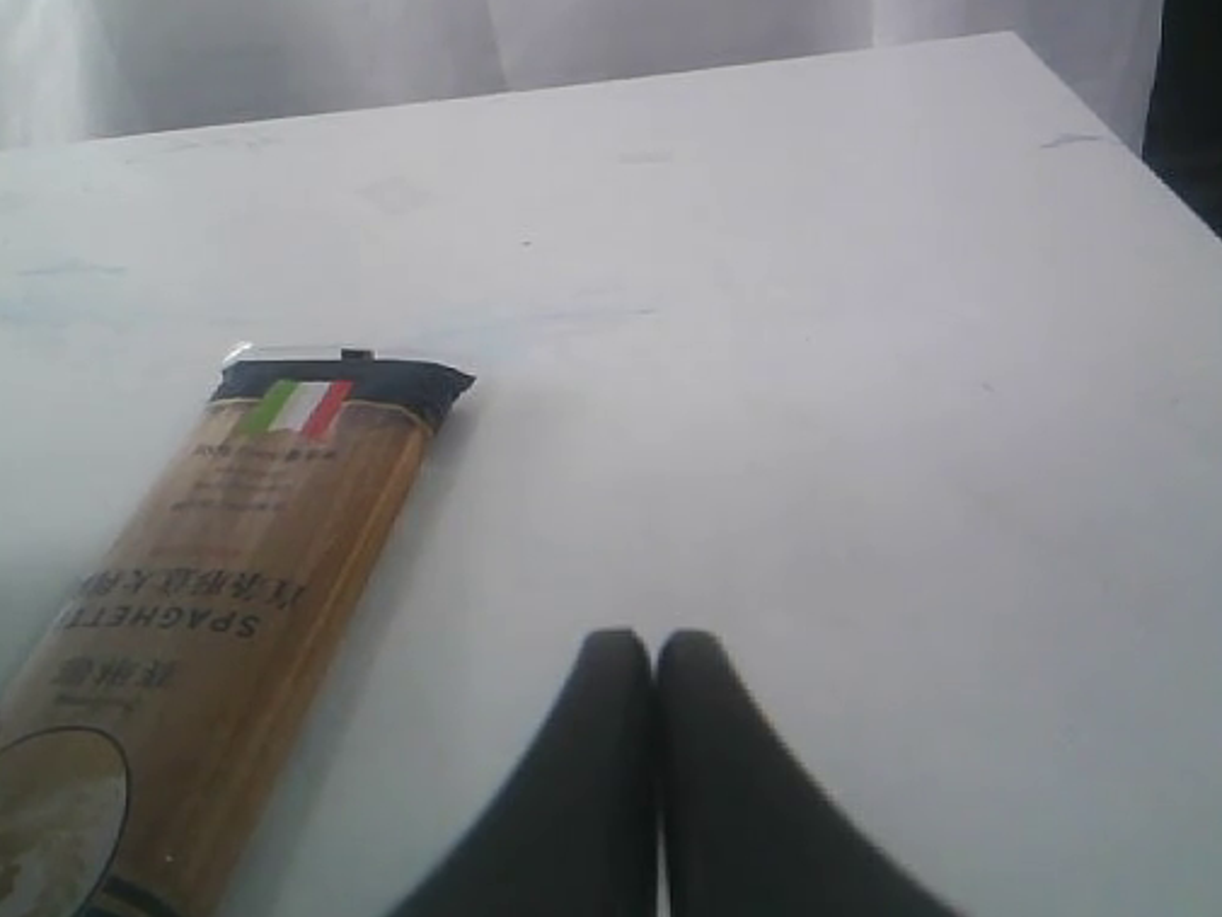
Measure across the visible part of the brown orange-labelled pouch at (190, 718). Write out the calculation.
True size ≈ 7.5 cm
Endpoints: (39, 646), (282, 762)
Apparent size = sqrt((282 - 39)^2 + (762 - 646)^2) = 269 px
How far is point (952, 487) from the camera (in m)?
0.393
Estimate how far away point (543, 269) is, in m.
0.533
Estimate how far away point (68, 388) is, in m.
0.487
